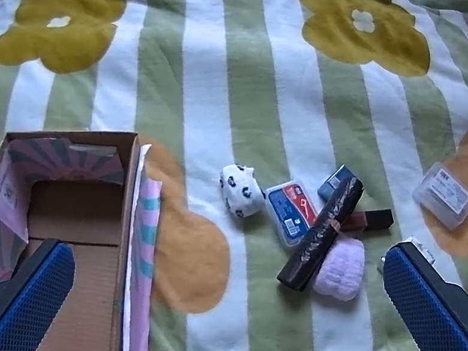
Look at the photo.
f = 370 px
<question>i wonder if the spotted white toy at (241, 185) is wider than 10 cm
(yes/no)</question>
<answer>no</answer>
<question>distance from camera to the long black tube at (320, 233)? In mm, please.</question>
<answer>383 mm</answer>
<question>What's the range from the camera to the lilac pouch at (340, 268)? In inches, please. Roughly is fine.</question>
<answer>14 in</answer>
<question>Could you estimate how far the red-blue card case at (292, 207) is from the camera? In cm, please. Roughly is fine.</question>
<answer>43 cm</answer>
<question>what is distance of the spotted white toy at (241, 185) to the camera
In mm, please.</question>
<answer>431 mm</answer>
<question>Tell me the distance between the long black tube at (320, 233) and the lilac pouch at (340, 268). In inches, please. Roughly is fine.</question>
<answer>2 in</answer>
